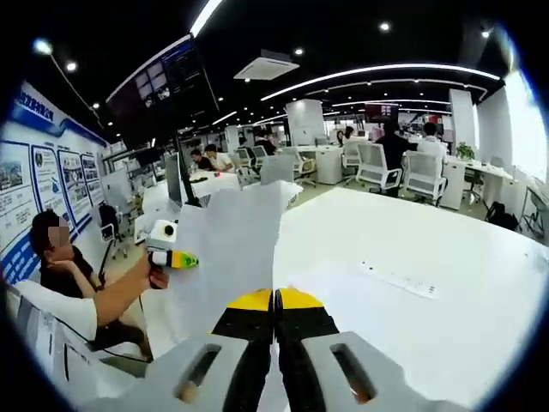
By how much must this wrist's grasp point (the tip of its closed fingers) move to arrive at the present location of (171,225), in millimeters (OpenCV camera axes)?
(-224, -20, 202)

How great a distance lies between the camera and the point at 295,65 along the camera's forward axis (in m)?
2.52

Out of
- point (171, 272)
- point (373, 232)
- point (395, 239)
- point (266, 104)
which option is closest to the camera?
point (171, 272)

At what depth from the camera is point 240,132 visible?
16.890 ft

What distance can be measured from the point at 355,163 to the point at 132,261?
4289 mm

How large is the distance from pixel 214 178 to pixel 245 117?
3987mm

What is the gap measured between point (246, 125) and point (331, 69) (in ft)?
10.29

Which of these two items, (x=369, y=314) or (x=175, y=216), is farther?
(x=175, y=216)

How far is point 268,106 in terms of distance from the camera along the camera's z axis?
5163 millimetres

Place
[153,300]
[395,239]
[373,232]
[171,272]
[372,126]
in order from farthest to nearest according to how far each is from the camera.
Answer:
[372,126]
[373,232]
[395,239]
[153,300]
[171,272]

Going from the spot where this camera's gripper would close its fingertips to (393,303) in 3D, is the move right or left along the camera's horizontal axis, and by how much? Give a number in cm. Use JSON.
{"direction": "right", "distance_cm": 26.7}

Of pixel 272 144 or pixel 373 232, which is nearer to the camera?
pixel 373 232

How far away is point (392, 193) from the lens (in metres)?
2.13

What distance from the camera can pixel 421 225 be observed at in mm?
560

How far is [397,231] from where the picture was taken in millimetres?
573

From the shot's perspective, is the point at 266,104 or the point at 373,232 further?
the point at 266,104

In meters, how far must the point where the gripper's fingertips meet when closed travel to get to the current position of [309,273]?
0.39

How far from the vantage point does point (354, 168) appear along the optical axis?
3.70 m

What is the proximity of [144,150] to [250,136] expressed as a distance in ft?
10.18

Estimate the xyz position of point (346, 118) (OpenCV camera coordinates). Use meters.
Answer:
(2.384, -3.025, 5.166)

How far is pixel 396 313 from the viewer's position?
285mm

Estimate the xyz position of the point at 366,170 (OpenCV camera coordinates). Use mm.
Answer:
(1229, -510, 2161)

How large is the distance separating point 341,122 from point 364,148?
3.96 metres

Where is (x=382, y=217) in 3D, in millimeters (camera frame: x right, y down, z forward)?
(468, 40, 689)

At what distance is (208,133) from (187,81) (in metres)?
5.38

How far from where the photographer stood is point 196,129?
5.13m

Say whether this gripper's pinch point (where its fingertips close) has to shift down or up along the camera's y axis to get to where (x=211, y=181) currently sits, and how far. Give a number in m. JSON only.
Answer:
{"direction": "up", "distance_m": 0.382}
